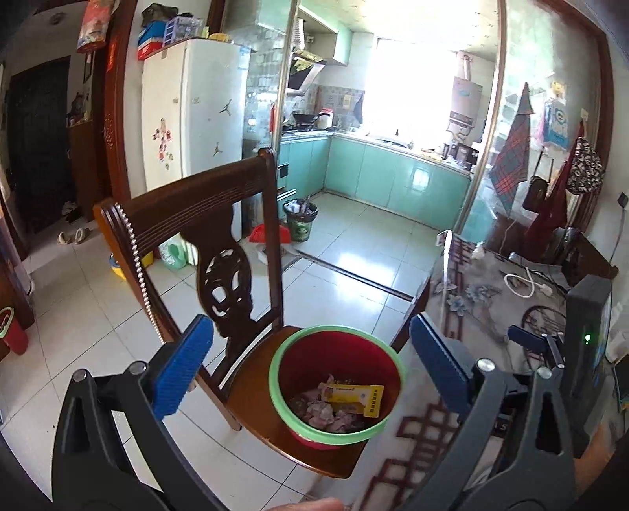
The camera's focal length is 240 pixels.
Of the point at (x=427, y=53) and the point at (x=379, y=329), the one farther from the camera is the point at (x=427, y=53).
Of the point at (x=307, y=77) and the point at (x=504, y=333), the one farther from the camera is the point at (x=307, y=77).
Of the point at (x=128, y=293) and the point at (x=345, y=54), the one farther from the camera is the point at (x=345, y=54).
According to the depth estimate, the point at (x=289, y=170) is 2.18 meters from the camera.
